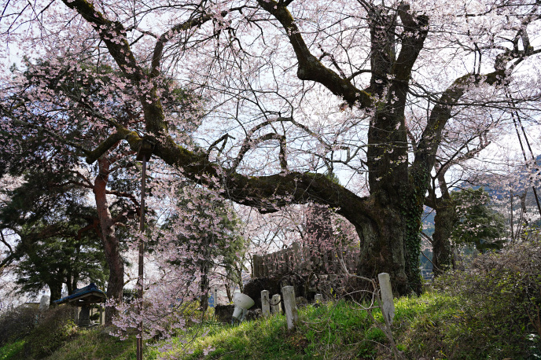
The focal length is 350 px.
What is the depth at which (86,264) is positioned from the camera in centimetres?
1623

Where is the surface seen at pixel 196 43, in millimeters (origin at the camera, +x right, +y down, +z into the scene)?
(-1462, -2682, 6922)

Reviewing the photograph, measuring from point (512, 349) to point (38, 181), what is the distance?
501 inches

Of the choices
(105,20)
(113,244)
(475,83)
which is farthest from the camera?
(113,244)

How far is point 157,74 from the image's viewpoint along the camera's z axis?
6.32 m

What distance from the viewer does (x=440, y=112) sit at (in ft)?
21.2

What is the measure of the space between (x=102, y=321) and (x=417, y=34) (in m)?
14.8

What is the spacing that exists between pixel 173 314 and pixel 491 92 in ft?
24.4

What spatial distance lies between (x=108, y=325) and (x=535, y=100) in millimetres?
12265

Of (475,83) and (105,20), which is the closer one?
(105,20)

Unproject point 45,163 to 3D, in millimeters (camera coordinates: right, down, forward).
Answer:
(-7307, -547, 11414)

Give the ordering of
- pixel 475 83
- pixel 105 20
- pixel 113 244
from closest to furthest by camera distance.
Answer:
pixel 105 20
pixel 475 83
pixel 113 244

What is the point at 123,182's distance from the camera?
508 inches

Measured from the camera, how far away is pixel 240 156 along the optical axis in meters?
5.51

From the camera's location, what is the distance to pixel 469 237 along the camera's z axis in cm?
1363

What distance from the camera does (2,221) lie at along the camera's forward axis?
1139 centimetres

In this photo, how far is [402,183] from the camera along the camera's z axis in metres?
6.22

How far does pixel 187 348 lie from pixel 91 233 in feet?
31.8

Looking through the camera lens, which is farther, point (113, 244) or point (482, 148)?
point (113, 244)

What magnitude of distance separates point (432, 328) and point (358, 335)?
92 centimetres

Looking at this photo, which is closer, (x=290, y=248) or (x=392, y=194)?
(x=392, y=194)

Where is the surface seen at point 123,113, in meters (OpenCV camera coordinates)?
(-5.12, -2.32, 12.28)

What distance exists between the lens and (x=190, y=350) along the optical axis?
19.0ft
